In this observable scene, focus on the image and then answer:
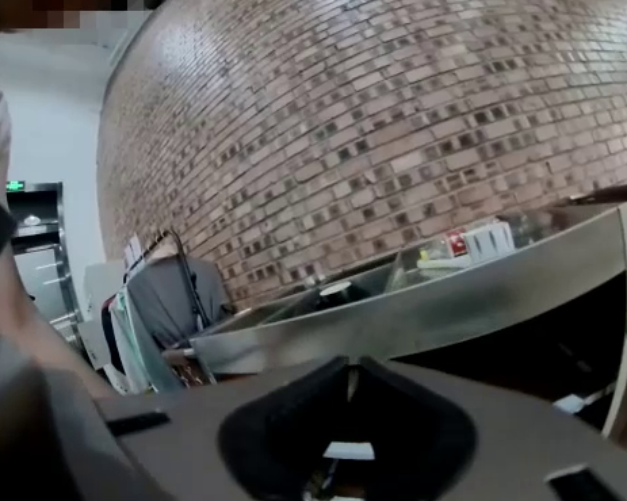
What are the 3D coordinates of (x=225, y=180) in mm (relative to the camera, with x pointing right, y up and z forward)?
(-425, 328, 941)

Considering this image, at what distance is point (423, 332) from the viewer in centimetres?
18.6

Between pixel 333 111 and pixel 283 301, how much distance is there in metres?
0.676

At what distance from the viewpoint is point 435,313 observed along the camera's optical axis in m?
0.179

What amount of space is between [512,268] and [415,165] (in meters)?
0.546

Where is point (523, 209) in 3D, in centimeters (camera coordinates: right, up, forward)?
(65.7, 14.0, 43.6)

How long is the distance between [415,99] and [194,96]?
48.51 inches

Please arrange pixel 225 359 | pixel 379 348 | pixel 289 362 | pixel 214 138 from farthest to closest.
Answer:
pixel 214 138
pixel 225 359
pixel 289 362
pixel 379 348

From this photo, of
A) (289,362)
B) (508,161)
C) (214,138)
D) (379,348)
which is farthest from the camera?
(214,138)

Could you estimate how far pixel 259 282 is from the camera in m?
0.926

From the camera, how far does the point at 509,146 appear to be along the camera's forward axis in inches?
16.84

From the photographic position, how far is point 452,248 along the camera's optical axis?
0.450 m

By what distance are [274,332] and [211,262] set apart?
913mm

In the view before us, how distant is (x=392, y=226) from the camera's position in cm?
64.1

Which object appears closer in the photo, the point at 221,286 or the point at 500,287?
the point at 500,287

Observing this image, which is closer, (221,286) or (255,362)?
(255,362)

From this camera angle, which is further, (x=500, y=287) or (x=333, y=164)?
(x=333, y=164)

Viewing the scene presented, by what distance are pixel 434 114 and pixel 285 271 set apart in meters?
0.806

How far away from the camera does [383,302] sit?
7.96 inches

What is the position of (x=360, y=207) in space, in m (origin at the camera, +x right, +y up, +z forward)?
(0.160, 0.148, 0.679)

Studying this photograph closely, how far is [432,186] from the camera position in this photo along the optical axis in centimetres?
56.4

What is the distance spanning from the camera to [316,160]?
2.390 feet

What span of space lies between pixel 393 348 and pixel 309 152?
727 mm
